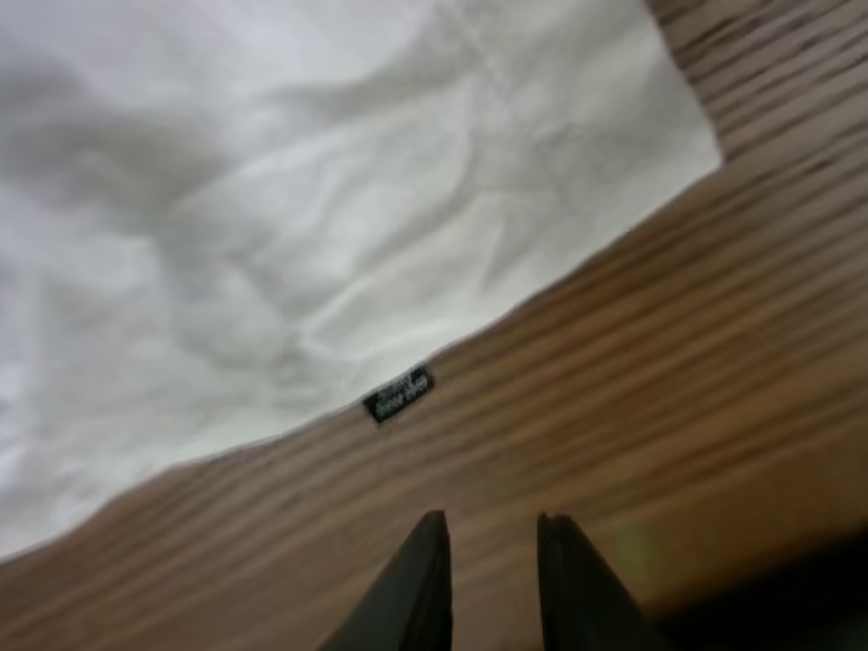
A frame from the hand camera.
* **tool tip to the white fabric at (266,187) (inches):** 3
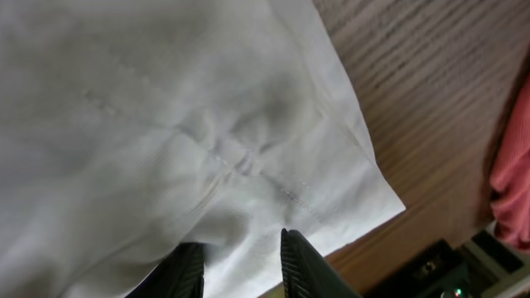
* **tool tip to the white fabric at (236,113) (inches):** 2
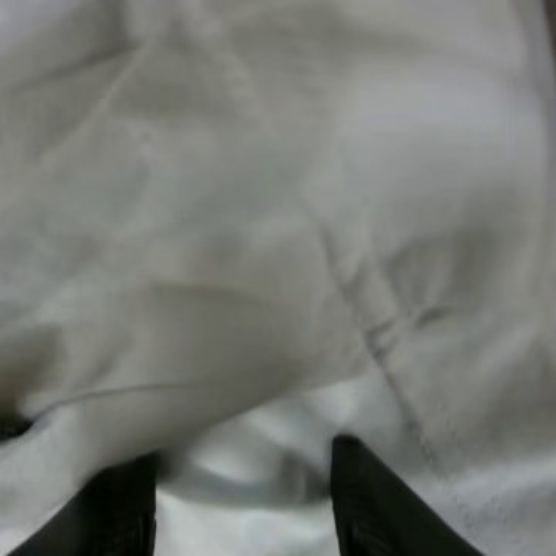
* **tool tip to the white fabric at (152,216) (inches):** 2
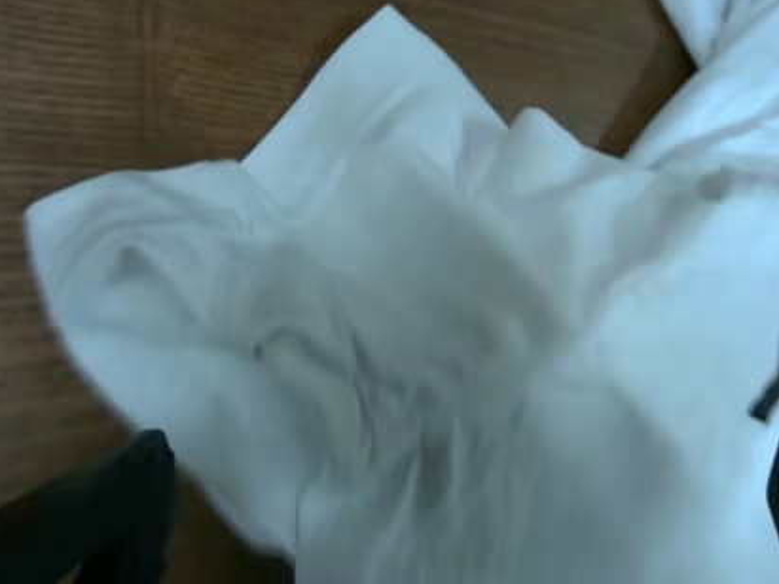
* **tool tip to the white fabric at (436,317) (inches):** 3
